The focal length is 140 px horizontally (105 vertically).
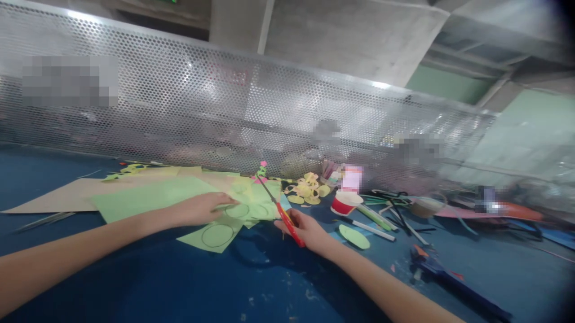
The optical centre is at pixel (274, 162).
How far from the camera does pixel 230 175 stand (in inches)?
20.42

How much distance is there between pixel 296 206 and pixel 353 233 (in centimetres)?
15.6

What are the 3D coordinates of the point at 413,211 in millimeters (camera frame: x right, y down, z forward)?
(503, 233, 514)

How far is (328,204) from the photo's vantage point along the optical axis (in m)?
0.46

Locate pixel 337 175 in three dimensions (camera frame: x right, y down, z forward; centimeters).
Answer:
(22.3, 5.9, 50.7)

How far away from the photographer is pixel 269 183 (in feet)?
1.68

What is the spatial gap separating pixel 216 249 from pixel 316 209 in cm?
28.7

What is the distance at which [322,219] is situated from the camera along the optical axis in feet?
1.23

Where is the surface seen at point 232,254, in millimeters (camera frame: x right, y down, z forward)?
(-71, 203, 239)

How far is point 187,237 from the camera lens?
0.25 metres

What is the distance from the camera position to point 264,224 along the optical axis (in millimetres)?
324

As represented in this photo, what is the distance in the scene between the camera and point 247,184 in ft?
1.55

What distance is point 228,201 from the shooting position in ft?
1.03

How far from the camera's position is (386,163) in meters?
1.03
